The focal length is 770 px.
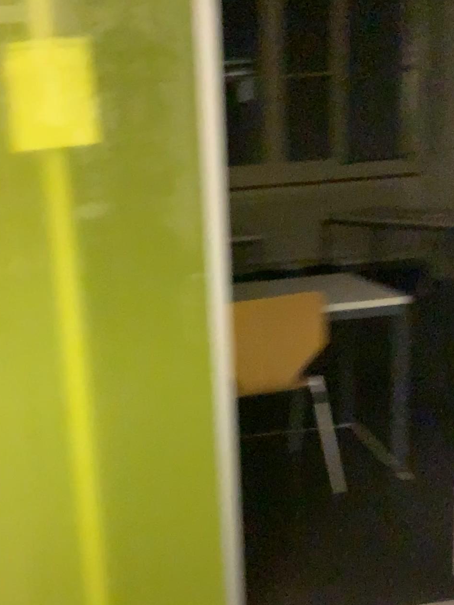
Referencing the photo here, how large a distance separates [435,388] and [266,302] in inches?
63.2

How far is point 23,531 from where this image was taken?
1.93m

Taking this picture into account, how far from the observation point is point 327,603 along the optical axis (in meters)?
2.26

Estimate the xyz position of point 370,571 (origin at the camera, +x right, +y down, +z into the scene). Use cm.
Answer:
(45, 85, 242)

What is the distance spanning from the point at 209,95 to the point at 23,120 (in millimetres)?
428

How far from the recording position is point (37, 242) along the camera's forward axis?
5.90ft

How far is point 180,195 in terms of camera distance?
1.82 metres

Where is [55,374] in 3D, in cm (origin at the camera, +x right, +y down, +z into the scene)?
(-42, 18, 187)

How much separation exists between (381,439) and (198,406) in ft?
5.67

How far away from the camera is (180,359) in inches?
75.0

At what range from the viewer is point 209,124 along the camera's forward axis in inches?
71.2

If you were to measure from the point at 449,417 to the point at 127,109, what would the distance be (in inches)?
96.3

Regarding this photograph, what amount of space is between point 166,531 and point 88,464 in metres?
0.29

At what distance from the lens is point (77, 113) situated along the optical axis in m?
1.76

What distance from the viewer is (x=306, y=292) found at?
2.79 m

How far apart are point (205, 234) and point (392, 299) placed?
1.29m

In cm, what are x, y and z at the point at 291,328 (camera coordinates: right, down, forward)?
(23, 9, 277)

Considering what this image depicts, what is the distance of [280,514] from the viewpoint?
2794mm
